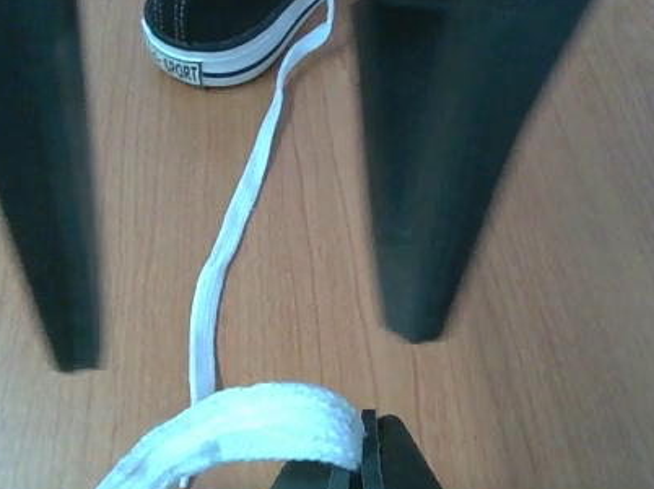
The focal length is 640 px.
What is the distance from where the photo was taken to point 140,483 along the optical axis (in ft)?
0.30

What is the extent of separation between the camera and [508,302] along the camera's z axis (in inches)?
10.43

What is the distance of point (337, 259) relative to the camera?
0.27 m

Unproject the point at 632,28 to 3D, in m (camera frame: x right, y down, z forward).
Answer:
(0.185, -0.131, 0.374)

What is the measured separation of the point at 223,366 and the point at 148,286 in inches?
1.83

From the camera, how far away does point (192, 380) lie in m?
0.23

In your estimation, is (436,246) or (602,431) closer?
(436,246)

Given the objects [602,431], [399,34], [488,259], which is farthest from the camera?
[488,259]

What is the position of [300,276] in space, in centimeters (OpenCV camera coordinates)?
(-1.1, 1.3, 26.6)

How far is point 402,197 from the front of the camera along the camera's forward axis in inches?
4.09

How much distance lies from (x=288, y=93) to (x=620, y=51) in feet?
0.65

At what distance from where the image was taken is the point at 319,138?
0.31 m

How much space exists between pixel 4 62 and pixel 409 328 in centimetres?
6.4

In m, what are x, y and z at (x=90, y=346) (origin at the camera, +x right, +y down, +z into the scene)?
(-0.030, 0.013, 0.083)

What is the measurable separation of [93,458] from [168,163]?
13.3 centimetres

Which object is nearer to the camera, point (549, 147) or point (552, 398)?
point (552, 398)

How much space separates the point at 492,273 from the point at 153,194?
152 millimetres

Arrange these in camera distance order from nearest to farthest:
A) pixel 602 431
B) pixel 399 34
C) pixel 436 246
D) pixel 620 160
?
pixel 436 246
pixel 399 34
pixel 602 431
pixel 620 160

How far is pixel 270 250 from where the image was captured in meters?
0.27

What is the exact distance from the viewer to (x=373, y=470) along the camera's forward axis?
73mm

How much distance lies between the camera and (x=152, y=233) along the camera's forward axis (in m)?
0.27

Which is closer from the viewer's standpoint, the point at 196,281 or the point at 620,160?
the point at 196,281

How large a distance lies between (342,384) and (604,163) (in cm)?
17.7
